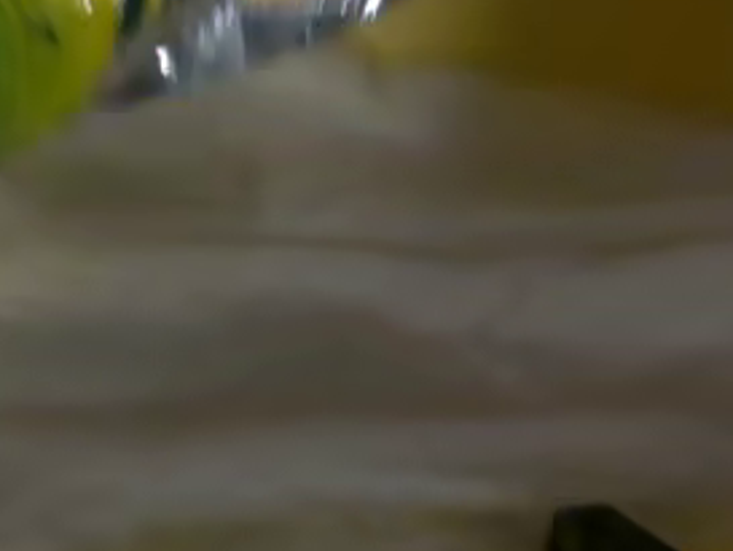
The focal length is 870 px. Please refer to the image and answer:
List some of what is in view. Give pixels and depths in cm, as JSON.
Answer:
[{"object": "crumpled white paper", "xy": [371, 337], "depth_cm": 9.9}]

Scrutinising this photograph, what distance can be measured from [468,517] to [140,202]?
0.167 feet

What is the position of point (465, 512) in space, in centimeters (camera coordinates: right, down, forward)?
(1.0, 2.6, 10.1)

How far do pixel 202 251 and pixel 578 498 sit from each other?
0.050m

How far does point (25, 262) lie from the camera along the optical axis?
96 mm

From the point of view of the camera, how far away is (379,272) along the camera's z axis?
0.099 metres

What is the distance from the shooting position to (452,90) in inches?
3.94

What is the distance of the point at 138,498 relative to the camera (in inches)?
3.87

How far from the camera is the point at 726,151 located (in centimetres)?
10.3

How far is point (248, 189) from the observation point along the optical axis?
0.323ft

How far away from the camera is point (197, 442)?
9.9 cm

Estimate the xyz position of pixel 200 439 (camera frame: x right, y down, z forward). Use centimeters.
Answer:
(-1.9, 1.9, 9.9)

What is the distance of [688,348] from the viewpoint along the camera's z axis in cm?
10.1

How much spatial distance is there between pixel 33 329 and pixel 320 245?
0.034 m
